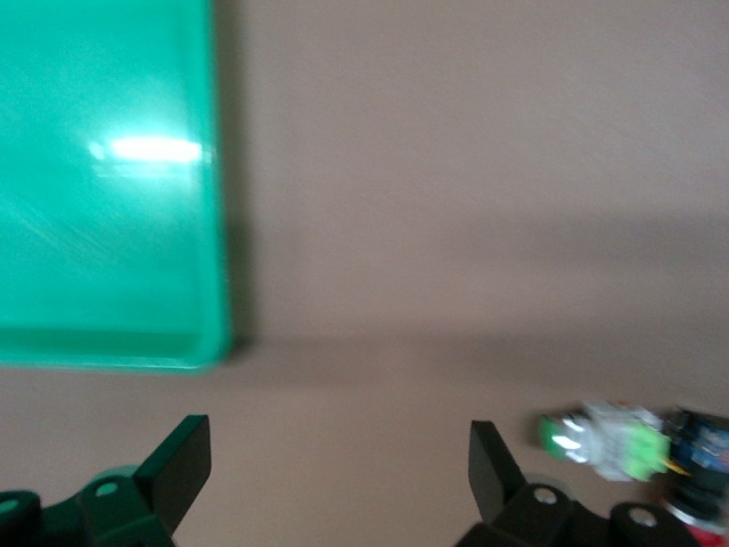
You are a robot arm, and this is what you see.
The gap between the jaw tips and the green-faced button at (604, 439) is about 18.2 centimeters.
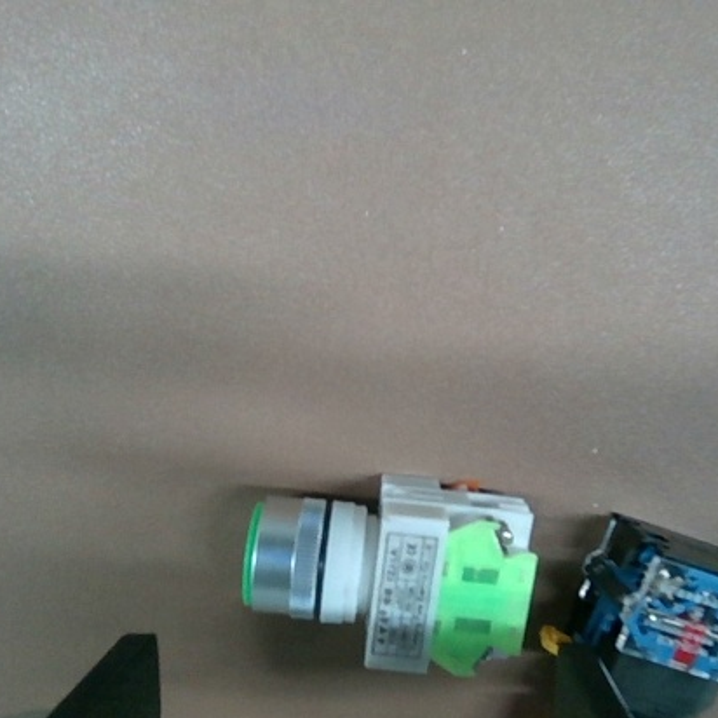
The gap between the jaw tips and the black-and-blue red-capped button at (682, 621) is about 7.6 centimeters.
